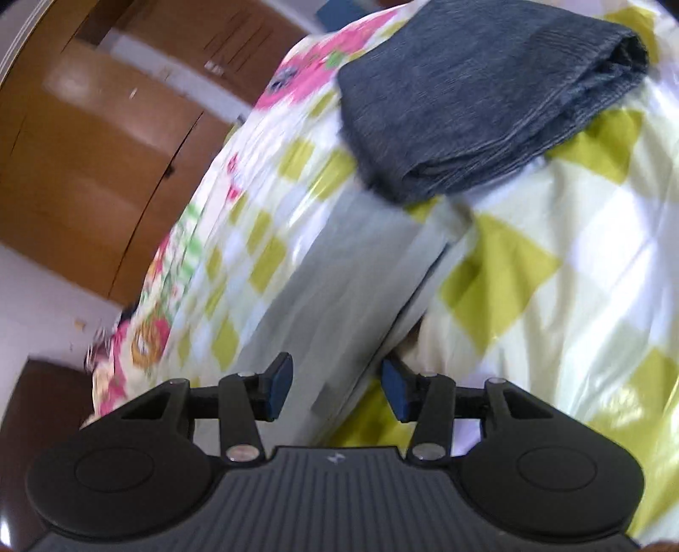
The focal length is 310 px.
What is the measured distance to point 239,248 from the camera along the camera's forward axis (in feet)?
1.451

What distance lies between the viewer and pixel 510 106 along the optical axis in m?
0.140

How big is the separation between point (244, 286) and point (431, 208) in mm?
248

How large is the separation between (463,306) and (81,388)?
70.17 inches

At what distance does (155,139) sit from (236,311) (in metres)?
2.046

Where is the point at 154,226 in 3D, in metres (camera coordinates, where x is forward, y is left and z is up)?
(2.003, 1.297, 0.414)

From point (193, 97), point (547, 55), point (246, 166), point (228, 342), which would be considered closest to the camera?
point (547, 55)

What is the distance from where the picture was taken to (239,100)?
2282mm

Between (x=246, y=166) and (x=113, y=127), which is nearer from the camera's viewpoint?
(x=246, y=166)

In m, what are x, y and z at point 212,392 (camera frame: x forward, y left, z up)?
(0.083, 0.035, -0.032)

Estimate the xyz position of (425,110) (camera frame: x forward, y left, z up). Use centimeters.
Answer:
(18.0, -6.0, 11.4)

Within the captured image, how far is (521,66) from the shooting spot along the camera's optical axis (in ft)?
0.456

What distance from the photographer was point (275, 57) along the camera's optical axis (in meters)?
2.204

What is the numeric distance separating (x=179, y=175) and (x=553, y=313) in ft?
7.517

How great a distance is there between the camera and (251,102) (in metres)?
2.319

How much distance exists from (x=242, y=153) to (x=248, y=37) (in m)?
2.310

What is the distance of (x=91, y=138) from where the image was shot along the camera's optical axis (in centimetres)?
151.6

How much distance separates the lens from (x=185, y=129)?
181.0 centimetres

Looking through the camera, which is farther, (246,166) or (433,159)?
(246,166)

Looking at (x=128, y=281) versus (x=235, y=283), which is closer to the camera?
(x=235, y=283)

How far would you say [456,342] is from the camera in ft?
0.429

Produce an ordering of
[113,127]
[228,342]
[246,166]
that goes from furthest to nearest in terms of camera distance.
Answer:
1. [113,127]
2. [246,166]
3. [228,342]

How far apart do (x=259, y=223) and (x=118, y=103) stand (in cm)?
207.1
